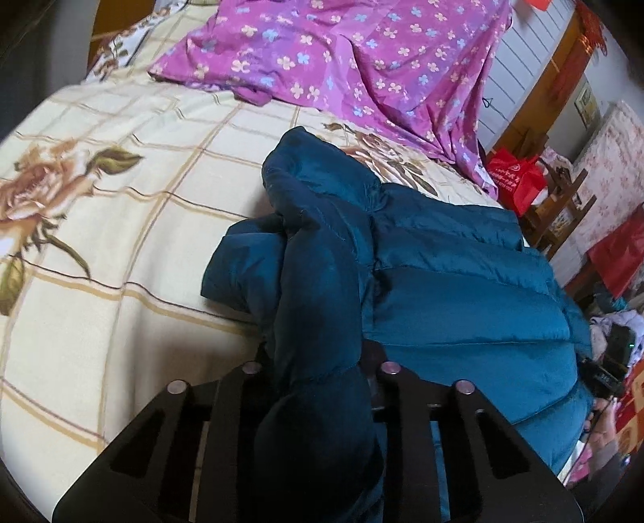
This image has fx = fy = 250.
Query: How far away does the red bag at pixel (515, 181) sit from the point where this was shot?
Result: 925 millimeters
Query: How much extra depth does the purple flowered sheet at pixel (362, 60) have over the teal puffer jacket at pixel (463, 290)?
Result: 462 millimeters
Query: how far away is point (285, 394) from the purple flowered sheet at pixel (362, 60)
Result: 905 millimeters
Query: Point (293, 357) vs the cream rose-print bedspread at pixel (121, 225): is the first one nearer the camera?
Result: yes
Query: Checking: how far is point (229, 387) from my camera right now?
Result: 68 millimeters
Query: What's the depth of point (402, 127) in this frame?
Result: 782 millimeters
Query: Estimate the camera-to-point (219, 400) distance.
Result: 62 millimeters
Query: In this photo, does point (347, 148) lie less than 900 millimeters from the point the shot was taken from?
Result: yes
